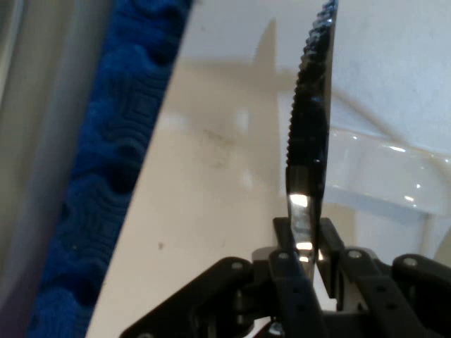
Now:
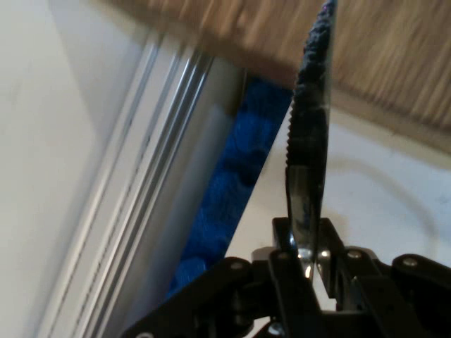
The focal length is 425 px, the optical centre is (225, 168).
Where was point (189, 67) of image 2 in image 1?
out of view
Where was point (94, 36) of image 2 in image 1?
out of view
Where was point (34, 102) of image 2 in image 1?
out of view
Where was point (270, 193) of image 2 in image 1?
[215, 52]
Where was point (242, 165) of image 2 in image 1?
[149, 36]
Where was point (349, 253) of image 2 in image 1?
on the gripper
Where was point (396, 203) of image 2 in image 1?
[433, 49]
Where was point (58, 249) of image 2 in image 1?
out of view
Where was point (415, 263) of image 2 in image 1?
on the gripper
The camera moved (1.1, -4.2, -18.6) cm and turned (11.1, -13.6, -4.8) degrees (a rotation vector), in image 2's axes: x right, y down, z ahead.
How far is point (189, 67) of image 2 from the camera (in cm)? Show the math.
Same point in image 1: out of view, so can't triangulate
Depth by eye ≈ 46.9 cm
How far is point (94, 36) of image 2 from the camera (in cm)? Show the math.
Same point in image 1: out of view, so can't triangulate
Depth by eye ≈ 50.2 cm
